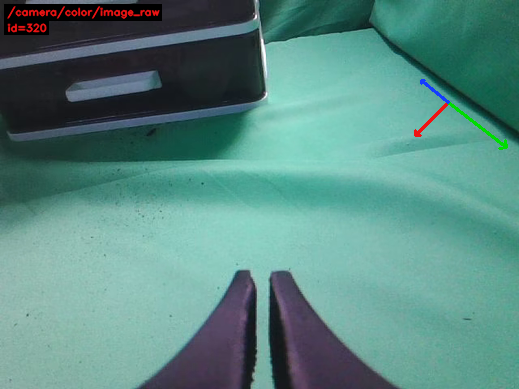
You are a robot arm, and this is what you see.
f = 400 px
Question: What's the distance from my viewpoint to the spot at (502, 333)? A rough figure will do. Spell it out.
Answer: Twenty centimetres.

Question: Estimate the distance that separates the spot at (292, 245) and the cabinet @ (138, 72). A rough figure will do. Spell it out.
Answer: Twenty-three centimetres.

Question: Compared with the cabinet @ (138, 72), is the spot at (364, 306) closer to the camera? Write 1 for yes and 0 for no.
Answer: 1

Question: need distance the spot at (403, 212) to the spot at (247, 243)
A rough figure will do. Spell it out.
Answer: Eleven centimetres.

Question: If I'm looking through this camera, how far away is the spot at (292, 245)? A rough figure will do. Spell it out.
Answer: Twenty-seven centimetres.

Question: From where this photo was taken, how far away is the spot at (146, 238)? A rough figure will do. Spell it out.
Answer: Twenty-nine centimetres.

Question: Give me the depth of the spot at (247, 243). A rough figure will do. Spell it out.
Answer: Twenty-seven centimetres.

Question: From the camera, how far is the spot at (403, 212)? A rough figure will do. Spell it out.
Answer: Twenty-seven centimetres.

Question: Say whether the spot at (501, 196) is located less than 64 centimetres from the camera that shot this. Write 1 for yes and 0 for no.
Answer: 1

